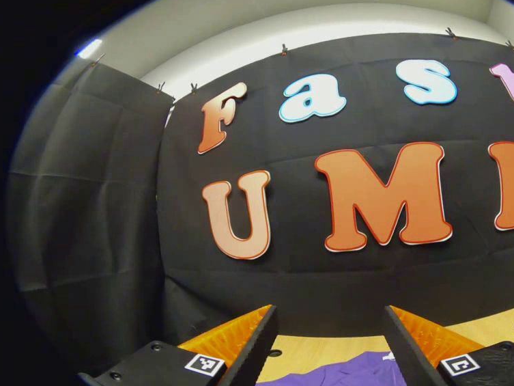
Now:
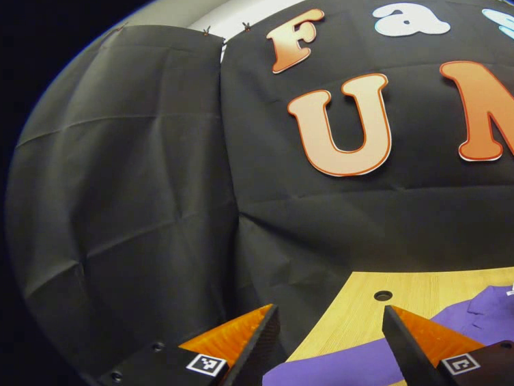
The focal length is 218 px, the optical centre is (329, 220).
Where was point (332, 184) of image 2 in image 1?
[232, 263]
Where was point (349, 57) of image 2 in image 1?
[253, 145]
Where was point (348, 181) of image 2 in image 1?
[243, 262]
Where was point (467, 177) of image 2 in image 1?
[337, 264]
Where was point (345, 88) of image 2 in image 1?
[240, 182]
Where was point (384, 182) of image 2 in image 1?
[269, 266]
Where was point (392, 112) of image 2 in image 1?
[273, 206]
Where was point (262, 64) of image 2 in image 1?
[193, 140]
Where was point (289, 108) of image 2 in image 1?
[203, 194]
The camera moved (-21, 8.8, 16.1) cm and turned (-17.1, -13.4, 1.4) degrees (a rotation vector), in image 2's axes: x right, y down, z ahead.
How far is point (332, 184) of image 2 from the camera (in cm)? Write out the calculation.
Match in image 1: (232, 263)
Lens distortion: too large to triangulate
Depth by eye ≈ 74.7 cm
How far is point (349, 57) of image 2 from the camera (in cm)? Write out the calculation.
Match in image 1: (253, 145)
Lens distortion: too large to triangulate
Depth by eye ≈ 54.6 cm
